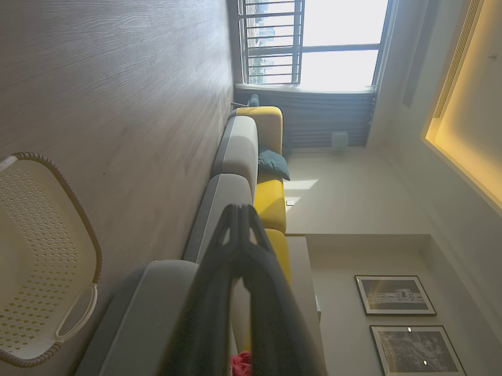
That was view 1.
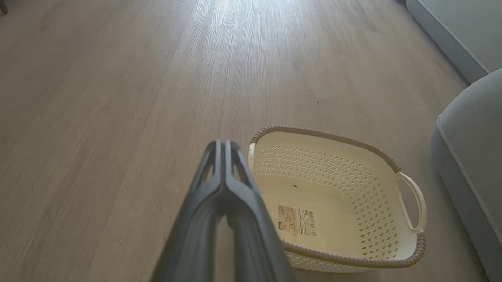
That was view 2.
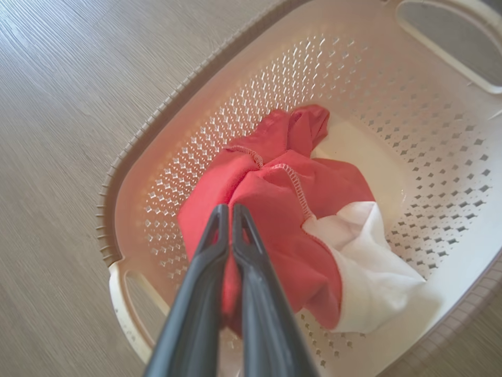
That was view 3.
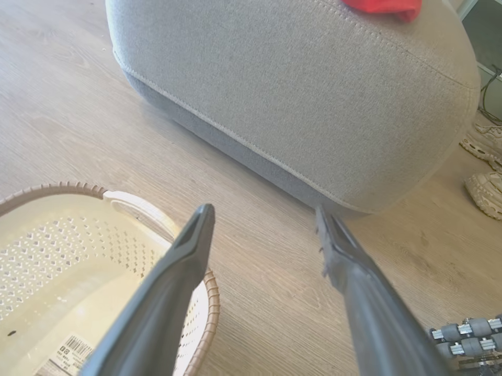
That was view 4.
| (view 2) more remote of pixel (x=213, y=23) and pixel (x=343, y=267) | pixel (x=213, y=23) |
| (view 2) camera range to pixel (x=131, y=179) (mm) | 527 |
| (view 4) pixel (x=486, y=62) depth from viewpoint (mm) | 1063 |
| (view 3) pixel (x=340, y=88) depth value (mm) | 251 |
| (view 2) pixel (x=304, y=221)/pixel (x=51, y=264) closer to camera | pixel (x=51, y=264) |
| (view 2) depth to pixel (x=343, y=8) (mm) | 1324 |
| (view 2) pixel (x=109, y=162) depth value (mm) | 535 |
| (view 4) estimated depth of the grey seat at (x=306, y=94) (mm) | 320 |
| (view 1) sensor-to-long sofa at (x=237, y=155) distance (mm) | 2053 |
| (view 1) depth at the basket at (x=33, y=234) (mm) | 474 |
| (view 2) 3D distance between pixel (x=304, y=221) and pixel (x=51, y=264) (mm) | 467 |
